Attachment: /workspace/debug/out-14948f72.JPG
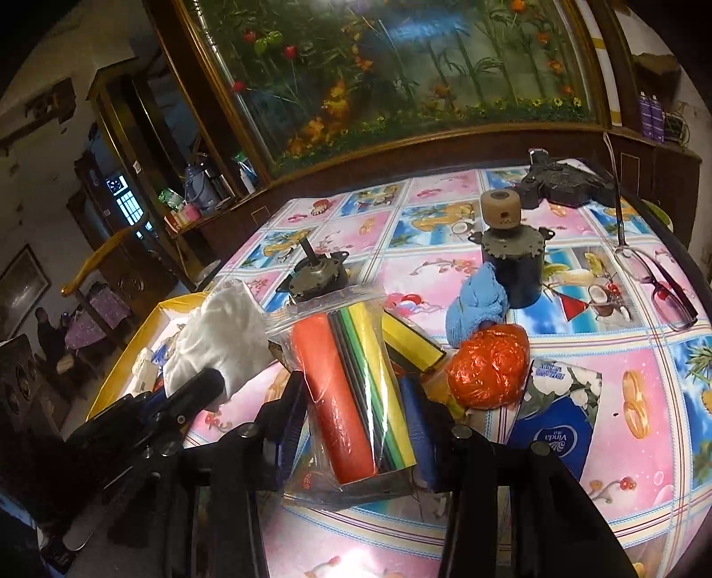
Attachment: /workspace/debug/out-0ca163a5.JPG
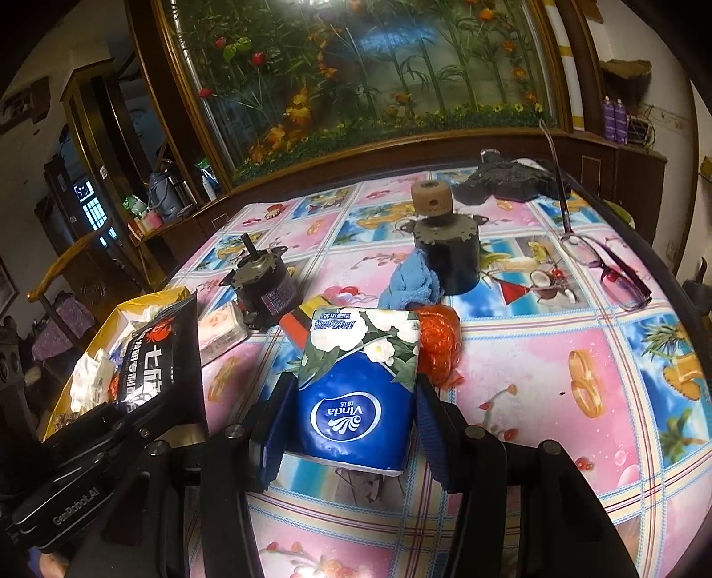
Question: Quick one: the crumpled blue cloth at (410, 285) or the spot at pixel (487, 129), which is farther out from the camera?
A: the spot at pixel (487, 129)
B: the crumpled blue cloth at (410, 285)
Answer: A: the spot at pixel (487, 129)

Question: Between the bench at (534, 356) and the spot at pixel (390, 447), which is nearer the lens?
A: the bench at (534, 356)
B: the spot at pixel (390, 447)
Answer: B: the spot at pixel (390, 447)

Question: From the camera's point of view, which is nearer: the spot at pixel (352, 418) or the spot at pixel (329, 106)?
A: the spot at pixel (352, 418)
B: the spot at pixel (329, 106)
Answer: A: the spot at pixel (352, 418)

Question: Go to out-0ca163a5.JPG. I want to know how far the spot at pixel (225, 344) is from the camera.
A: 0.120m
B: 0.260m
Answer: B: 0.260m

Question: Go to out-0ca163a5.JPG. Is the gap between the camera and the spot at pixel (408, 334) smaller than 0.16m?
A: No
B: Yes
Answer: B: Yes

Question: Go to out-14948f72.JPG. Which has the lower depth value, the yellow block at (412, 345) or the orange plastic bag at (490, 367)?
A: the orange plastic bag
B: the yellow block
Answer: A: the orange plastic bag

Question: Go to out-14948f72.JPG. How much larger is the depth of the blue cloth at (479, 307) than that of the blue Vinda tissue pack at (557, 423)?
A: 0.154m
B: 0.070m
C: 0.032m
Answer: B: 0.070m

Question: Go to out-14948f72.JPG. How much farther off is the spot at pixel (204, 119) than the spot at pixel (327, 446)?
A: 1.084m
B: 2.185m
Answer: A: 1.084m

